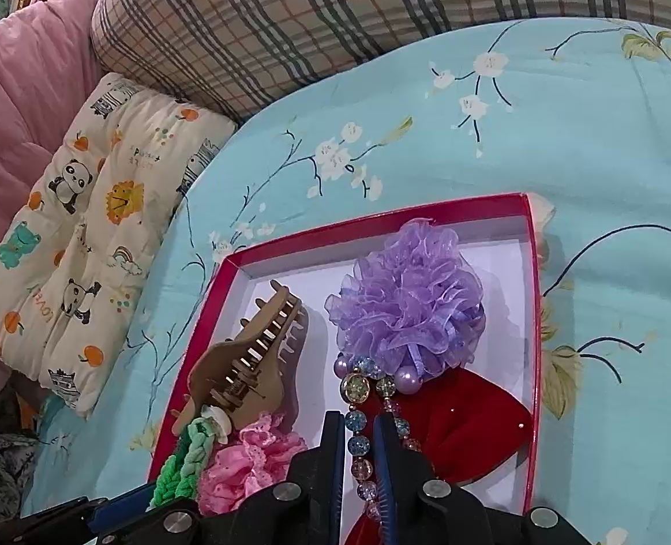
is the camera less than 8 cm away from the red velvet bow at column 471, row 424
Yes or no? No
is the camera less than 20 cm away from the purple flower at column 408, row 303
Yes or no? Yes
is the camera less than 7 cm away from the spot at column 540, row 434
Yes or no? No
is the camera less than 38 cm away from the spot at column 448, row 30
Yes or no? Yes
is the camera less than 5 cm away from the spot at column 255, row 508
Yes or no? No
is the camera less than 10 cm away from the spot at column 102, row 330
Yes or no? No
